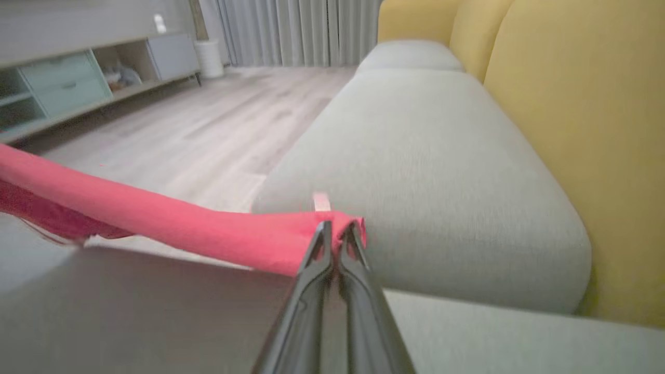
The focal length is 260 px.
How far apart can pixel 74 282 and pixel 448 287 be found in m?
0.476

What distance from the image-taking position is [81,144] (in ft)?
5.086

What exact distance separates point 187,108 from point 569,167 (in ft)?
7.703

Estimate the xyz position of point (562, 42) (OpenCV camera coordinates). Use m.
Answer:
(0.523, -0.378, 0.555)

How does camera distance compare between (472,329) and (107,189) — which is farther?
(472,329)

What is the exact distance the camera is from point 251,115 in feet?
5.981

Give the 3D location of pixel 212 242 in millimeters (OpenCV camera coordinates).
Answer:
(-68, 19, 144)

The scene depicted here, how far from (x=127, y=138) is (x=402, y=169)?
72.67 inches

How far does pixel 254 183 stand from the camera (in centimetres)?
111.3

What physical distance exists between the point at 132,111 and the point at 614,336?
2766 mm

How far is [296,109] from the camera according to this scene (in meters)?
1.860

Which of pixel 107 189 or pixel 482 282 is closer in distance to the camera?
pixel 107 189

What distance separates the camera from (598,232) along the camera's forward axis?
1.254ft

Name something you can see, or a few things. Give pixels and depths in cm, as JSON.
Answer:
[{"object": "grey seat cushion", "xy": [426, 171], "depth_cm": 44.8}, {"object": "yellow backrest", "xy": [581, 130], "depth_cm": 45.5}, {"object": "garment", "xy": [208, 228], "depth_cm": 14.7}]

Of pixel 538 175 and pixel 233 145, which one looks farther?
pixel 233 145

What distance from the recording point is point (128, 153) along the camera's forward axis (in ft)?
4.612

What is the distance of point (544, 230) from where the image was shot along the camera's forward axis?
35.9cm

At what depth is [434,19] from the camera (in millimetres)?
2010
